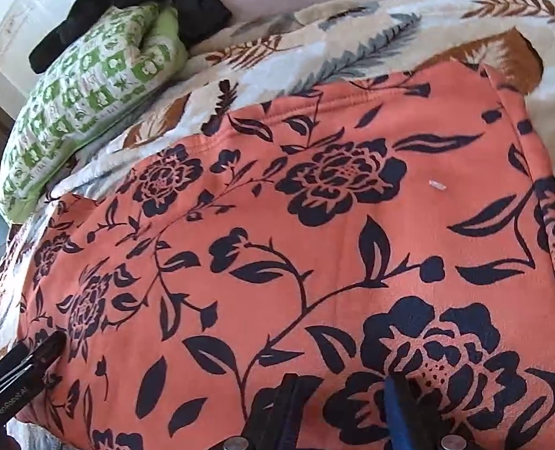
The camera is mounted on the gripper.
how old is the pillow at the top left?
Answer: Can't tell its age from a photo.
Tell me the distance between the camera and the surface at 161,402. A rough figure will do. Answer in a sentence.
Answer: The depth is 14 centimeters.
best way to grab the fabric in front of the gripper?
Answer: Pinch an edge and lift gently.
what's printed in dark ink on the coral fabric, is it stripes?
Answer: It's not striped, the dark print is flowers and leaves.
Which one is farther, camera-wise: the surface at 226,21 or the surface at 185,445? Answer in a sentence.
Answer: That's the surface at 226,21.
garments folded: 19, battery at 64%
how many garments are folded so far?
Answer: 19 garments
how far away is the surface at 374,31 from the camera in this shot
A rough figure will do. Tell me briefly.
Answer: 33 centimeters or so.
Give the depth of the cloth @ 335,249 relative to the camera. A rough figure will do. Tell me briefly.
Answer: About 15 centimeters from the camera.
